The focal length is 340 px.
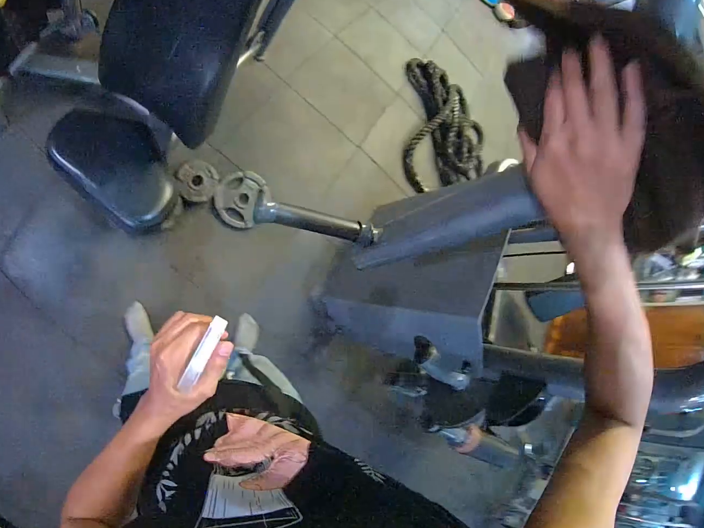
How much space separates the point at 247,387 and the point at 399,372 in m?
0.710

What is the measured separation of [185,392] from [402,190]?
154.4cm

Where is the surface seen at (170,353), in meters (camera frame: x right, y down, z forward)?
(-0.179, 0.094, 0.294)

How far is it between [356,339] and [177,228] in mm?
826

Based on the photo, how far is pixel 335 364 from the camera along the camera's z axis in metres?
1.397

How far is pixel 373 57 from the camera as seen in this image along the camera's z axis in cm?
161.9

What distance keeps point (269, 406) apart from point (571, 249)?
44.6 cm

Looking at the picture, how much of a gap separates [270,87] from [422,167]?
0.914 meters

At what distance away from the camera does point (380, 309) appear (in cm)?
114.3

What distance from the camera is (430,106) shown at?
1.764 meters

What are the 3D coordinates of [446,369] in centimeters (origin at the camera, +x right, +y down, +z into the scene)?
(27.6, 30.4, 91.1)

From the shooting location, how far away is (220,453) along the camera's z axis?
29.0 centimetres

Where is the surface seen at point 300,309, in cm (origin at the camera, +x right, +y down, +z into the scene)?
(-22.0, 19.5, 142.1)

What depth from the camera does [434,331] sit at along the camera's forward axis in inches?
34.71

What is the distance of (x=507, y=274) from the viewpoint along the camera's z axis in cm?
171.3

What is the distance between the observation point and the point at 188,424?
13.82 inches

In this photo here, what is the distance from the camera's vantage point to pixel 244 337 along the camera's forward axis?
4.087 feet
